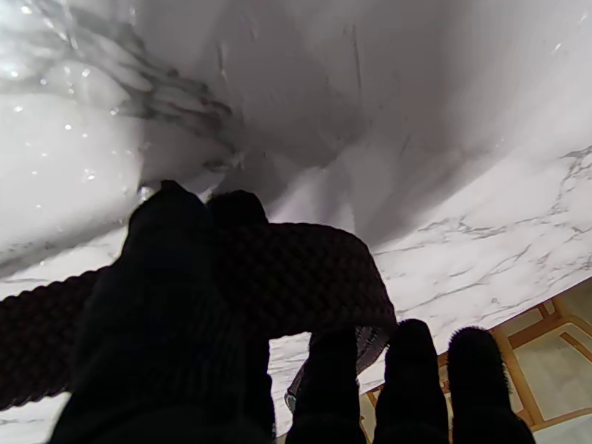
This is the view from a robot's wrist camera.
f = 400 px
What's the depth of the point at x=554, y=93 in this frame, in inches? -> ~5.2in
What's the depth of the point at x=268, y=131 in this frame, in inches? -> ~4.3in
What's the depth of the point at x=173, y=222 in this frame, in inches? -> ~3.3in
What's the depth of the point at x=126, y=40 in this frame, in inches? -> ~3.2in
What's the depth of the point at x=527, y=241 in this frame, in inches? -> ~9.4in
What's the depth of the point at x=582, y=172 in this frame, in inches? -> ~7.3in
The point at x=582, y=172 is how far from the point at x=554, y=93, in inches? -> ~3.1in
